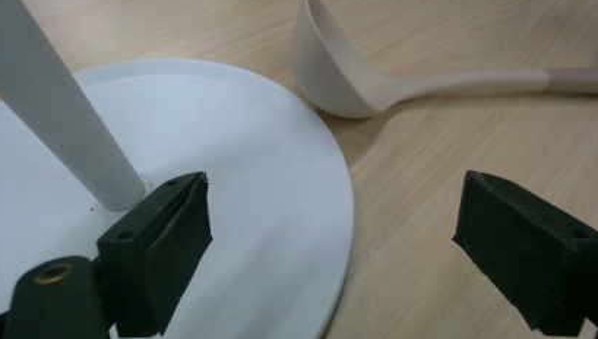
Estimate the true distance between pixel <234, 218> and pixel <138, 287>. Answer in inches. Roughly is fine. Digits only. 3
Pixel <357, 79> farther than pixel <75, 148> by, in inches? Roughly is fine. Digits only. 4
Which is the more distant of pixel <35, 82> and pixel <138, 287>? pixel <35, 82>
